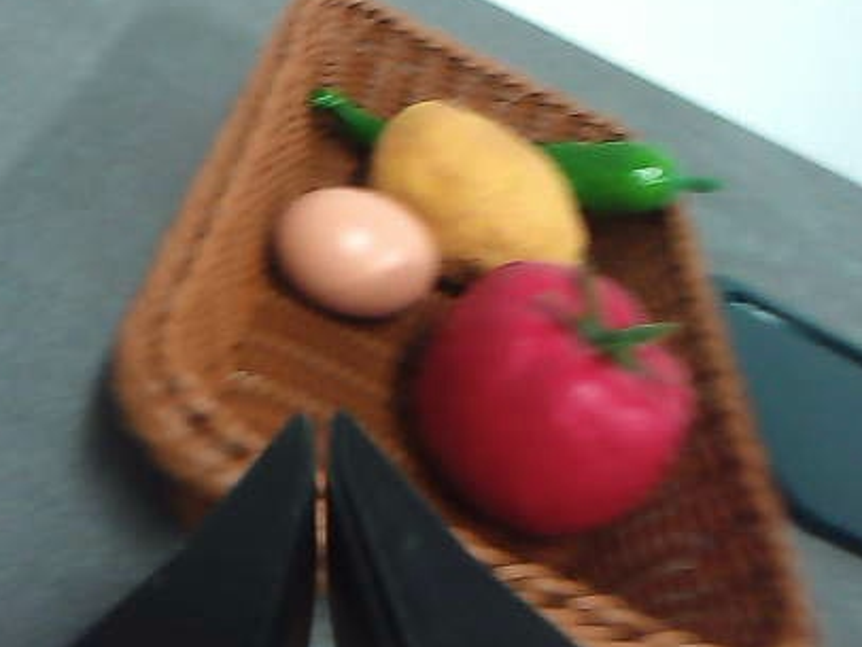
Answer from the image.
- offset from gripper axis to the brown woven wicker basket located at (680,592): right 4 inches / down 5 inches
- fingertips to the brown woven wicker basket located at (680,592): 8 inches
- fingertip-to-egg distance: 8 inches
